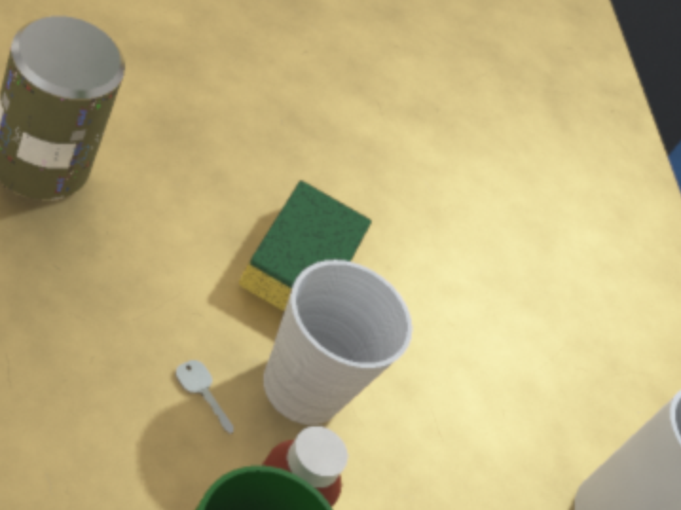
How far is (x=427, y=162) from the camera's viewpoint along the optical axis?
102.3 cm

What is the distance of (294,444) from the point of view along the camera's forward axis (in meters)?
0.70

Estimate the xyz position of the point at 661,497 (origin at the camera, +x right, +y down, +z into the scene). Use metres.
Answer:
(0.188, 0.143, 0.802)

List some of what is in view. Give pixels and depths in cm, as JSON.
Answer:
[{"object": "can", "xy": [54, 107], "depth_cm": 78.4}, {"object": "key", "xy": [200, 385], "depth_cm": 81.3}, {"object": "mug", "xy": [670, 482], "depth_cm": 79.2}]

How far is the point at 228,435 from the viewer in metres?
0.80

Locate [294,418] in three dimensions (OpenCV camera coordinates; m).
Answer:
(-0.029, 0.103, 0.825)

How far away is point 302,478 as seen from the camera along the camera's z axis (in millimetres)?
704

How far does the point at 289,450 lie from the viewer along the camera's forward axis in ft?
2.34

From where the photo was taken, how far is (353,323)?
0.83m

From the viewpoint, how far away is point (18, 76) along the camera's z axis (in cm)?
78.2

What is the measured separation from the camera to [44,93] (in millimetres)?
777
